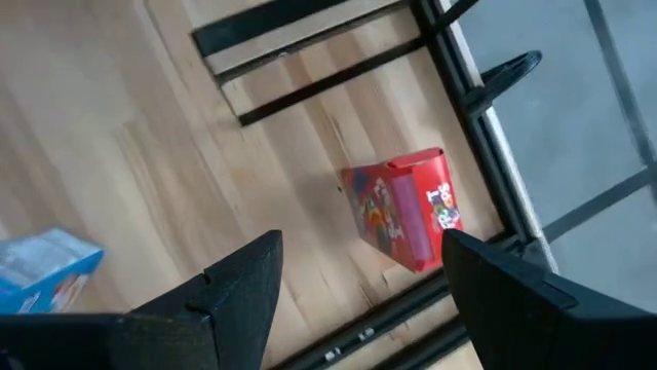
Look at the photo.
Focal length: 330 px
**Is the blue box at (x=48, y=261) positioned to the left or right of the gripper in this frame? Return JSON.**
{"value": "left"}

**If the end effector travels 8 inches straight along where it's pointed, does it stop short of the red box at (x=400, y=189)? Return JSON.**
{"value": false}

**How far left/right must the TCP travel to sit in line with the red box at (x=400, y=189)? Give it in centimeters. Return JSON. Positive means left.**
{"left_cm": -3.2}

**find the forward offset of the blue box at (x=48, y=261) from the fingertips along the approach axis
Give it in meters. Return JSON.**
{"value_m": 0.092}

